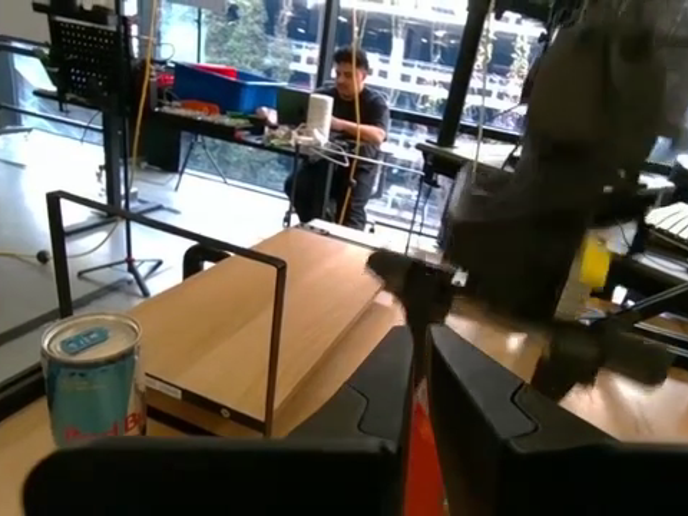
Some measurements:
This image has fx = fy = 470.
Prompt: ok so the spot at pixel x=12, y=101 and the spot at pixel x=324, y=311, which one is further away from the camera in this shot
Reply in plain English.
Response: The spot at pixel x=12, y=101 is the farther one.

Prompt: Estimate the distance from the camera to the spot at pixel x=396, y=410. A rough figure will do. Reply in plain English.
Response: Close to 65 mm.

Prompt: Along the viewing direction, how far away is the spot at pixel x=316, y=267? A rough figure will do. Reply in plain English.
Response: That's 630 mm.

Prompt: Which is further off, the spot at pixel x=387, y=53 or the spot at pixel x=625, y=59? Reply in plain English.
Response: It's the spot at pixel x=387, y=53.

